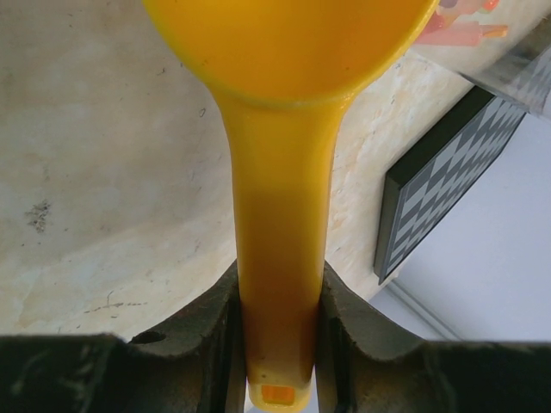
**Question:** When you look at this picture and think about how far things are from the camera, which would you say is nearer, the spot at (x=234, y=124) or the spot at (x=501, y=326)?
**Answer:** The spot at (x=234, y=124).

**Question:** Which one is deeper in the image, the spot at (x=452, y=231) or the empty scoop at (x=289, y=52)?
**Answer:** The spot at (x=452, y=231).

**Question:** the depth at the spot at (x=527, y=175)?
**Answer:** Approx. 23.3 inches.

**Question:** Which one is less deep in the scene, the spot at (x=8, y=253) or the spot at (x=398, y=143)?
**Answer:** The spot at (x=8, y=253).

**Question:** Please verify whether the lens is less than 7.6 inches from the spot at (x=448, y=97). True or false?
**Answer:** False.

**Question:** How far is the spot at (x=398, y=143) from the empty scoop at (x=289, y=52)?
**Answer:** Approx. 9.4 inches.

